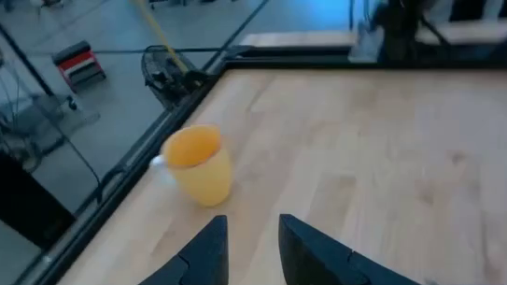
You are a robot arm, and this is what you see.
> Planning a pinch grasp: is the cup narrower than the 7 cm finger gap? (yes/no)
no
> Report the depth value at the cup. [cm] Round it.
That's 44 cm.
